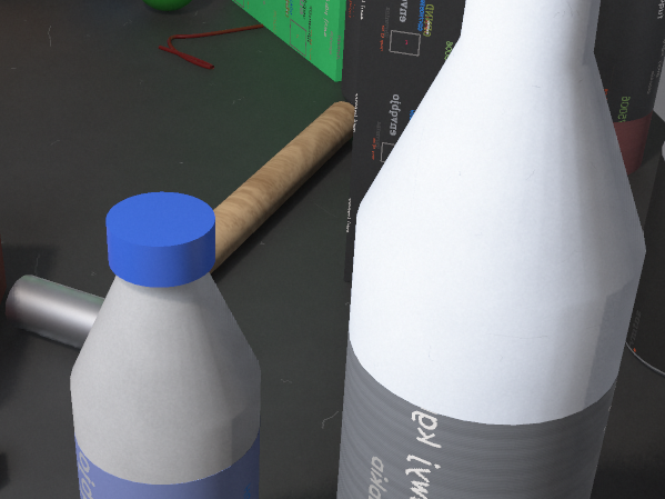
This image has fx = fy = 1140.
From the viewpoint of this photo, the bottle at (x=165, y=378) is 12 inches away.
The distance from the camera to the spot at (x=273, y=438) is 20 inches.
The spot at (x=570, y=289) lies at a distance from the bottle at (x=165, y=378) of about 4 inches.
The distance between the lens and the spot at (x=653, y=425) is 21 inches.
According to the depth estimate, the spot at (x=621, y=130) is 28 inches from the camera.
